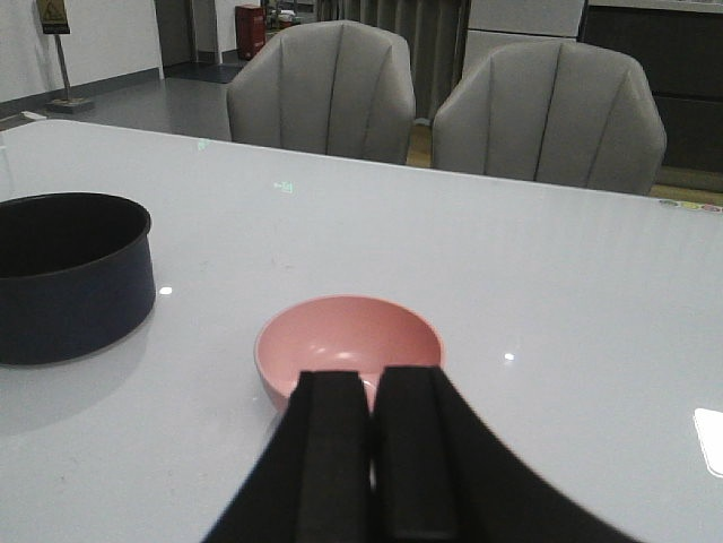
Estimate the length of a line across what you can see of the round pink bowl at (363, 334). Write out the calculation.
Physical size ~ 13.3 cm
Opposite edges: (255, 355), (442, 347)
Apparent size = sqrt((442 - 255)**2 + (355 - 347)**2) = 187 px
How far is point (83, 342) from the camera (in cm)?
45.4
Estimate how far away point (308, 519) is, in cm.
7.8
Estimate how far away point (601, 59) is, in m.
1.150
